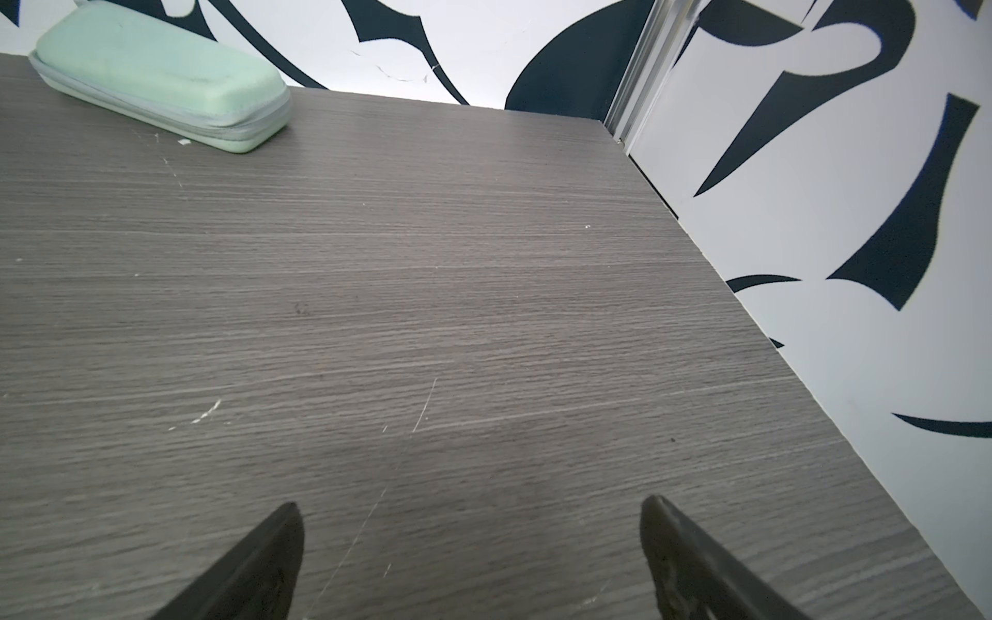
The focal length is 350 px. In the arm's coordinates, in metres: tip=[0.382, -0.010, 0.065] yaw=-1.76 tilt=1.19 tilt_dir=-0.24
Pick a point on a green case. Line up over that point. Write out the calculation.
Green case: pixel (119, 59)
Spot straight below the gripper: (469, 548)
Error right in the image ≈ -0.256 m
Error up in the image ≈ 0.248 m
Image right, in the arm's axes = (cos(yaw), sin(yaw)) = (cos(-1.76), sin(-1.76)) = (-0.188, -0.982)
Image up, in the arm's axes = (-sin(yaw), cos(yaw)) = (0.982, -0.188)
Move = error right × image right + error up × image up = -0.256 × (-0.188, -0.982) + 0.248 × (0.982, -0.188) = (0.292, 0.205) m
Goal = tip + move = (0.382, -0.010) + (0.292, 0.205) = (0.674, 0.195) m
Distance to move = √(0.292² + 0.205²) = 0.357 m
Already lined up (within 0.02 m)? 0.357 ≥ 0.02, so no
